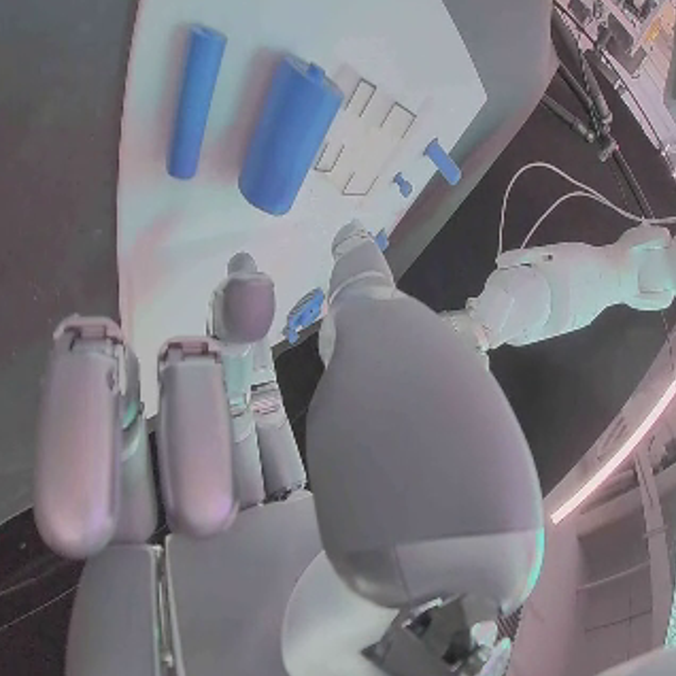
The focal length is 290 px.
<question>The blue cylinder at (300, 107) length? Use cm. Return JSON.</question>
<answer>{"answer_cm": 6.2}</answer>
